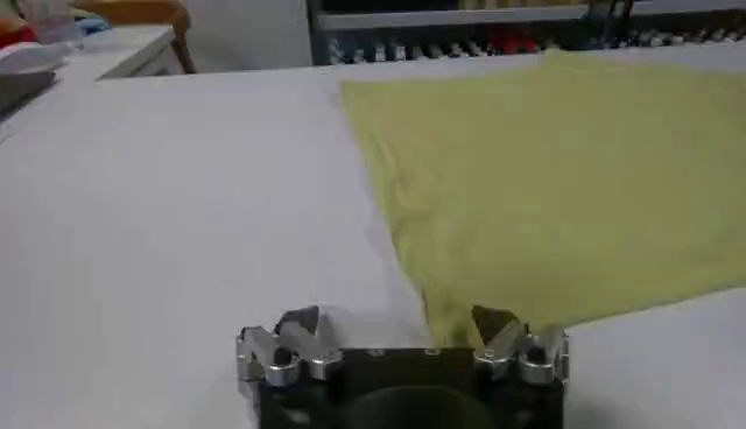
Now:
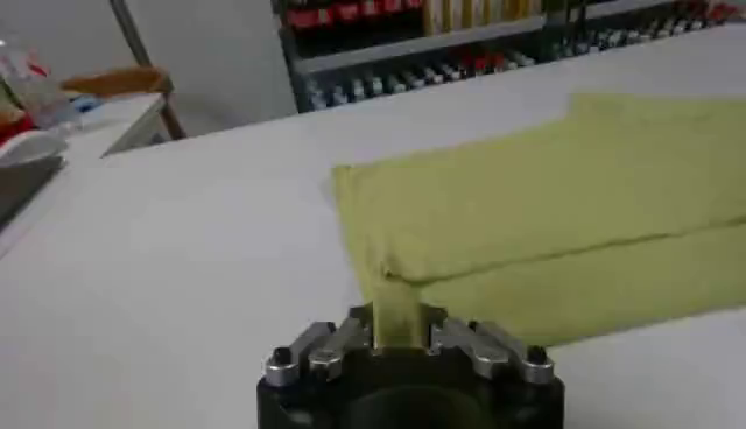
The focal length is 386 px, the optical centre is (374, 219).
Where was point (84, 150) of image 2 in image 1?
[80, 71]
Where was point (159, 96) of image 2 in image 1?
[170, 28]
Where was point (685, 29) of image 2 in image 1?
[734, 41]
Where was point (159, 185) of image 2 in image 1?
[148, 117]
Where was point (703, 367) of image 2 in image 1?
[676, 390]
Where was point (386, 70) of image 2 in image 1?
[412, 42]
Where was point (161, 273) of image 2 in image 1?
[128, 204]
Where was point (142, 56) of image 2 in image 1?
out of view
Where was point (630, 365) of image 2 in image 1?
[597, 375]
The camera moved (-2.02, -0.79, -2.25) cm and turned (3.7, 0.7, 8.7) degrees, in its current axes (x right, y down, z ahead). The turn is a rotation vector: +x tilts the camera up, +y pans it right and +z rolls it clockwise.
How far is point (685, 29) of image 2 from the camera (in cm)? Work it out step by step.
Match in image 1: (734, 41)
Lens distortion: small
Corrected for the turn = (734, 41) rotated by (-3.7, -0.7, -8.7) degrees = (687, 23)
Shift in y = 23 - 29 = -6 px, too small to triangulate
Depth by eye ≈ 152.0 cm
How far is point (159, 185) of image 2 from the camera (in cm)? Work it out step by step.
Match in image 1: (148, 117)
Lens distortion: small
Corrected for the turn = (148, 117) rotated by (-3.7, -0.7, -8.7) degrees = (133, 178)
Shift in x = 133 - 159 = -26 px
Pixels from centre = 133 - 374 = -241 px
Depth = (focal length × move right - pixels from centre × move ahead) / shift = (386 × (-2.02) - (-241) × (-2.25)) / (-26) = (-779.72 - 542.25) / (-26) = -1321.97 / (-26) = 50.8 cm
